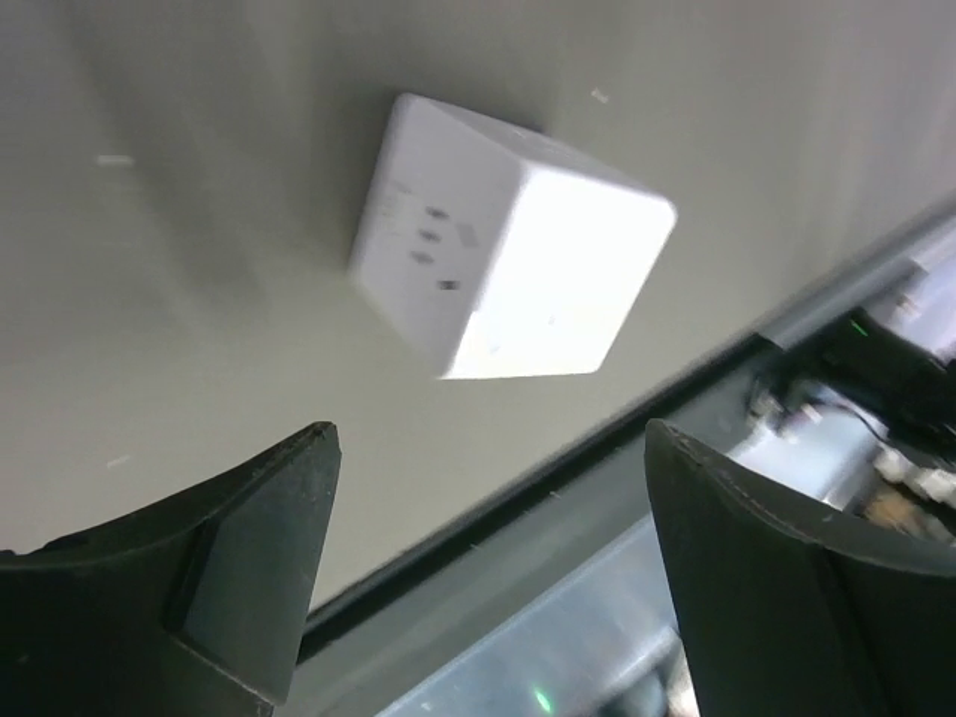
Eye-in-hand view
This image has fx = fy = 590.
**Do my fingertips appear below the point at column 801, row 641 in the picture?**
no

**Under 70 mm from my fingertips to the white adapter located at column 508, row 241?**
yes

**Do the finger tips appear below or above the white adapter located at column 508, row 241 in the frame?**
below

